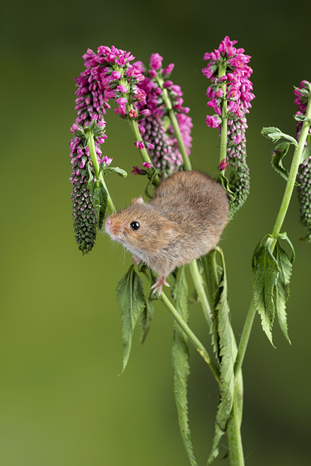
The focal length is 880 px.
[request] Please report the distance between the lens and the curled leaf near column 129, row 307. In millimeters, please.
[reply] approx. 339 mm
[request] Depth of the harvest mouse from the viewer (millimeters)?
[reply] approx. 328 mm
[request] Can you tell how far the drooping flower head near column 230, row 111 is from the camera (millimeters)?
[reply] approx. 342 mm
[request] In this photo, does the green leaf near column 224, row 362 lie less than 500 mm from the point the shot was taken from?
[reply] yes
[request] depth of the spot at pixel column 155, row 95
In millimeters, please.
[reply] approx. 363 mm
